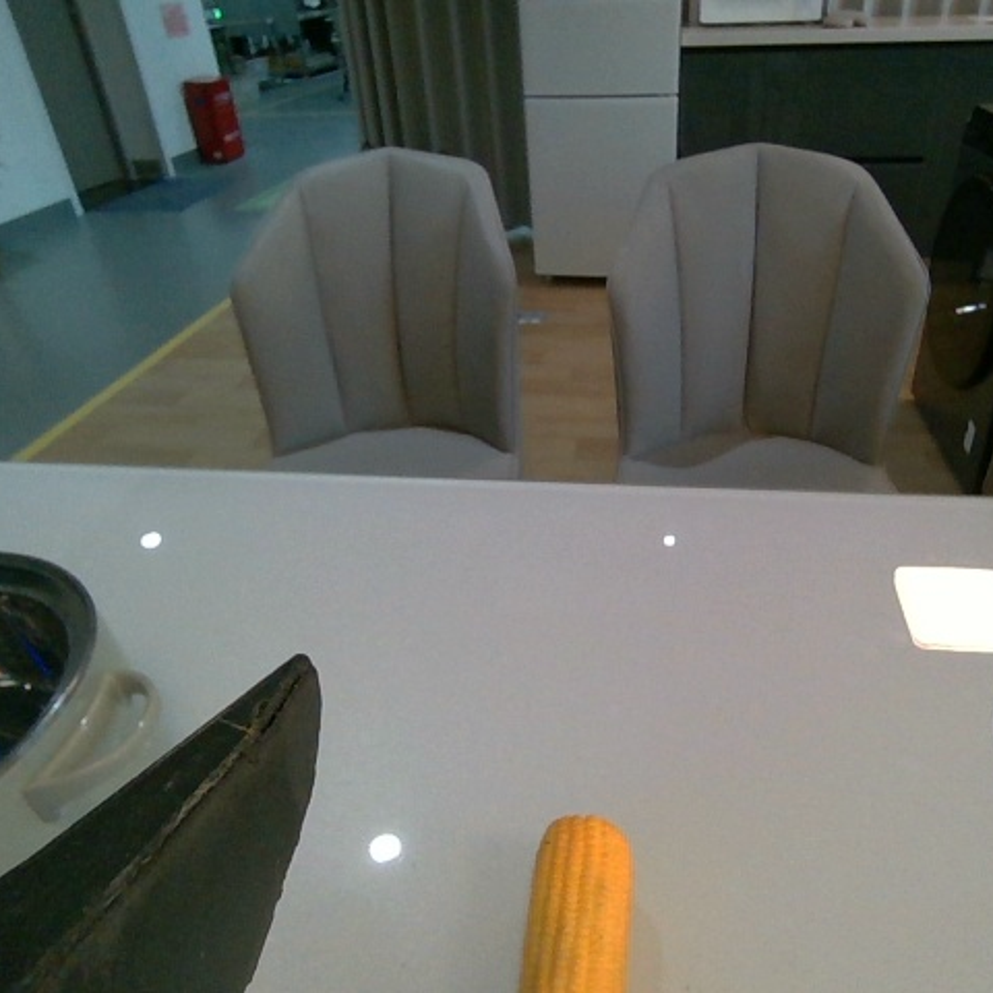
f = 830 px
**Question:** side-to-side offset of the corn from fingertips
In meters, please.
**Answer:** 0.014 m to the left.

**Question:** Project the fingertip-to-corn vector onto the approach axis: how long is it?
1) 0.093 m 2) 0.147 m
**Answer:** 2

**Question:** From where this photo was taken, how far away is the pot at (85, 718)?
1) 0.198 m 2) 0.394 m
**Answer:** 2

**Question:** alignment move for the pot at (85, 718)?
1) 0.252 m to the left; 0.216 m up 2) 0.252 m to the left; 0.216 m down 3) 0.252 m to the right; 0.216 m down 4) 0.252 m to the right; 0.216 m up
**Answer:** 2

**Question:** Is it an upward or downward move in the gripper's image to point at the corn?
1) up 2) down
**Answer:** 2

